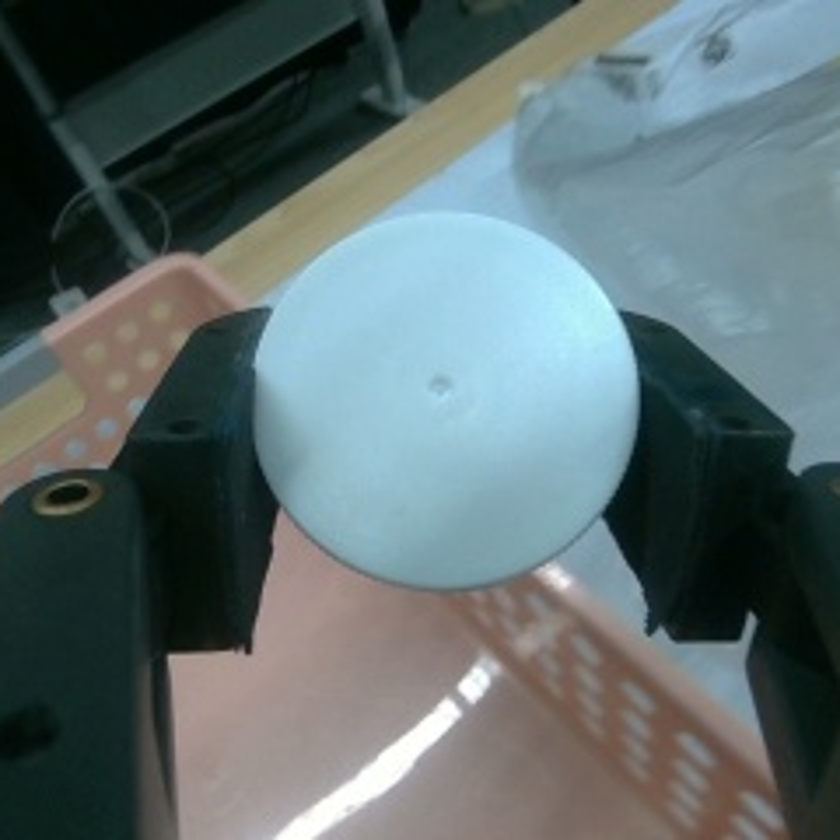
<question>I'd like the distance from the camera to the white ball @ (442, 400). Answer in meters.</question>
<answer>0.093 m</answer>
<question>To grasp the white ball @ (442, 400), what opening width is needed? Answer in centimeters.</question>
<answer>4.7 cm</answer>
